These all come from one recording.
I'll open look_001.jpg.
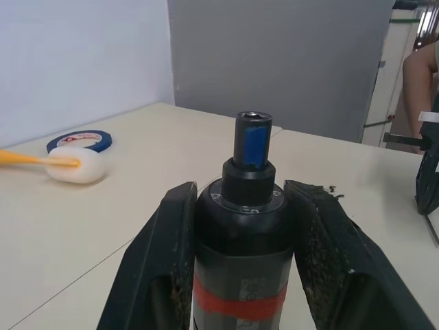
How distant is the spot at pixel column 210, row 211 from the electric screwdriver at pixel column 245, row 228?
Approximately 1.2 centimeters.
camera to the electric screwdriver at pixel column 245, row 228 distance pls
Approximately 7.4 centimeters.
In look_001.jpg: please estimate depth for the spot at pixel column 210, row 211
Approximately 8.0 centimeters.
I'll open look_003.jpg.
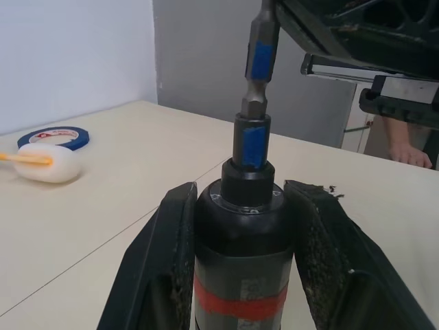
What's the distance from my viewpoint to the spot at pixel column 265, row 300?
Approximately 8.3 centimeters.
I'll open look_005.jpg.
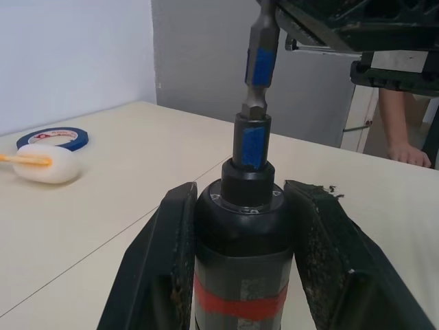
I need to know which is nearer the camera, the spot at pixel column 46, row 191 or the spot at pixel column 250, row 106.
The spot at pixel column 250, row 106.
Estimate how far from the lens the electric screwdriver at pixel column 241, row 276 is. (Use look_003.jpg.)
Approximately 7.9 centimeters.
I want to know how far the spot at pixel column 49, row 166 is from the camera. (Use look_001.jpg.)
Approximately 35.5 centimeters.
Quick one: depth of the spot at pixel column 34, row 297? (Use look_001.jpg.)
Approximately 22.1 centimeters.
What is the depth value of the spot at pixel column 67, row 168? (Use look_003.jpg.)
Approximately 36.1 centimeters.
